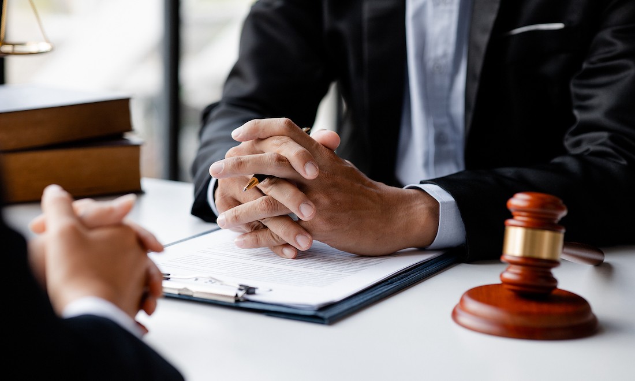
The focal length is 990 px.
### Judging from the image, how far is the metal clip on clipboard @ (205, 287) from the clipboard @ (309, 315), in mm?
~89 millimeters

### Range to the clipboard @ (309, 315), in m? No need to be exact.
Approximately 0.71 meters.

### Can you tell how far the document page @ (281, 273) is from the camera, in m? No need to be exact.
About 0.80 meters from the camera.

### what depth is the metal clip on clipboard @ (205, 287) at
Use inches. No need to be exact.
29 inches, roughly.

